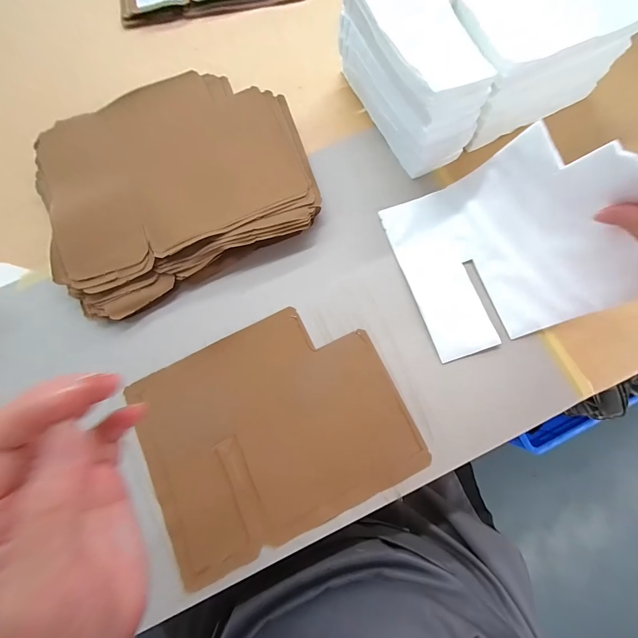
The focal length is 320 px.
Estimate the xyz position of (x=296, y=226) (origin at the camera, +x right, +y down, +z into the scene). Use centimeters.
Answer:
(-2.4, -9.6, 32.8)

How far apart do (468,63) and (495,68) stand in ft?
0.07

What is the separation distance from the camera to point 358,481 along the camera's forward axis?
0.976 feet

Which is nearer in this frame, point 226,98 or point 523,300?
point 523,300

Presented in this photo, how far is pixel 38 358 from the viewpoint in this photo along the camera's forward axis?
38.8cm

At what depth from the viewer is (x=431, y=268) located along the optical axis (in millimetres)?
335

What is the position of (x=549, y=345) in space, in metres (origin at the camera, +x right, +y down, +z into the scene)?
(0.230, 0.027, 0.314)

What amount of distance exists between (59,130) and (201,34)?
8.48 inches

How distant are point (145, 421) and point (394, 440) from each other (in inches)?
9.51

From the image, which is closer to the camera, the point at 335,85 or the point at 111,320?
the point at 111,320

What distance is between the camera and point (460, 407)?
12.03 inches

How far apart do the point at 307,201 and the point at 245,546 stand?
333 millimetres

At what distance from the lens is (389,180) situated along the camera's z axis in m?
0.36

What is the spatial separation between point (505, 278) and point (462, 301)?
1.96 inches

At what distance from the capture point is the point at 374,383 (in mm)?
317

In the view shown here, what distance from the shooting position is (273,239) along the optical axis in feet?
1.08

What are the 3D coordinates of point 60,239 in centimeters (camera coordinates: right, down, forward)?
(-25.9, -8.0, 31.7)

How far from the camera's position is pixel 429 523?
1.197 feet

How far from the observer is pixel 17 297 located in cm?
35.2

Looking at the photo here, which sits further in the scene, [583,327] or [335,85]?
[335,85]

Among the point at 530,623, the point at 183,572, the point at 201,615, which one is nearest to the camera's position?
the point at 183,572

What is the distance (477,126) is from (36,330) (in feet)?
1.78

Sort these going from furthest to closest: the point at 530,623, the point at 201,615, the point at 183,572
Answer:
the point at 201,615 > the point at 530,623 > the point at 183,572
